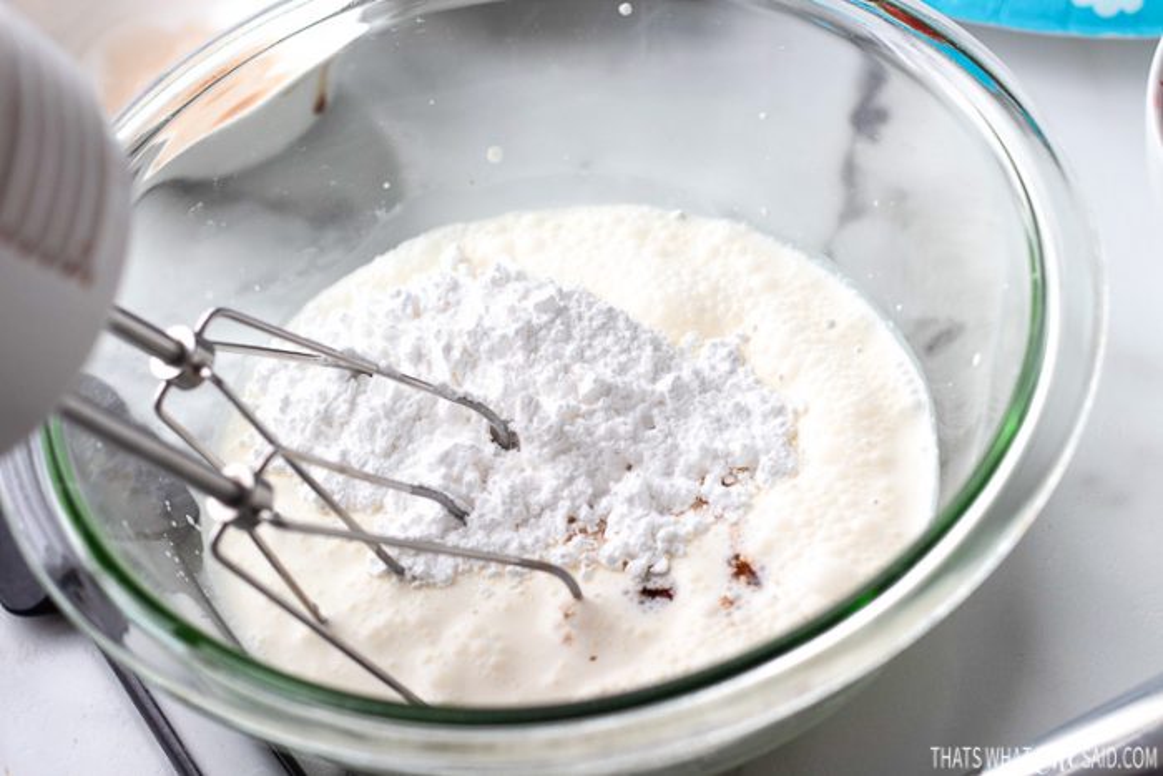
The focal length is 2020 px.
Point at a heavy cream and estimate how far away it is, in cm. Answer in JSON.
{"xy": [715, 545], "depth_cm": 42.8}
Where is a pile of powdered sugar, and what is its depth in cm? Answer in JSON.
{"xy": [562, 402], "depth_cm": 44.0}
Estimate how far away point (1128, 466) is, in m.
0.466
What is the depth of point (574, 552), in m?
0.429
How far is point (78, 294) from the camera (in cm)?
31.7
